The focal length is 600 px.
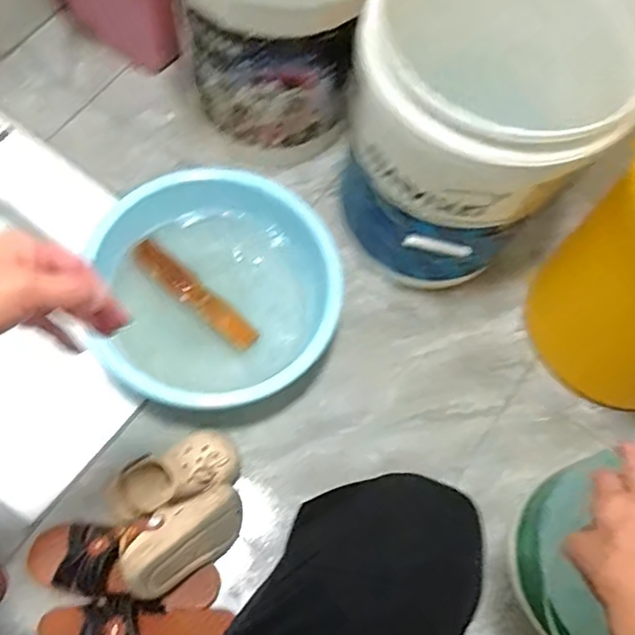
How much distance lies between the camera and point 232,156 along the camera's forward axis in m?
0.945

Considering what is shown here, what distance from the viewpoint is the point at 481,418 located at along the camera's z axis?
84.5 cm

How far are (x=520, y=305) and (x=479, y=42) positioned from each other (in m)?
0.360

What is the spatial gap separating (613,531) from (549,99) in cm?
58.0

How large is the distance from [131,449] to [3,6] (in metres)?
0.856

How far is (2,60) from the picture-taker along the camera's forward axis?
101.3 centimetres

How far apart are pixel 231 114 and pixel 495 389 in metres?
0.539

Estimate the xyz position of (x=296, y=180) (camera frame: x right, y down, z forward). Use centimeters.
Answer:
(-3.7, -21.5, 98.8)

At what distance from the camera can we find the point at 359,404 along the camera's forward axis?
837 millimetres

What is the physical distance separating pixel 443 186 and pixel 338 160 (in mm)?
311

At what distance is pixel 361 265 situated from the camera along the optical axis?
92.0 centimetres

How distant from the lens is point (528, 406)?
856 millimetres

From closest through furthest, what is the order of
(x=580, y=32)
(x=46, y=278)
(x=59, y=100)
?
(x=46, y=278) → (x=580, y=32) → (x=59, y=100)

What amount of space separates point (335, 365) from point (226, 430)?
0.591 ft

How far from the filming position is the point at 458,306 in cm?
92.2

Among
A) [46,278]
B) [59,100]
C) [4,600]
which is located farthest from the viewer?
[59,100]

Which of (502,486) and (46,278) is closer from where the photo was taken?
(46,278)

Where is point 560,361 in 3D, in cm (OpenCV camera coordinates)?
(33.9, 6.7, 88.1)

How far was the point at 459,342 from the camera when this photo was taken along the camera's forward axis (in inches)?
35.27

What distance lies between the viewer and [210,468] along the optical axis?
28.34 inches

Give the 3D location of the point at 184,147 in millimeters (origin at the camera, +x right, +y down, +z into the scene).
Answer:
(-208, -258, 938)

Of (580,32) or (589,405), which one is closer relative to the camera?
(580,32)

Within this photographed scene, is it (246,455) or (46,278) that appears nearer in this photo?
(46,278)
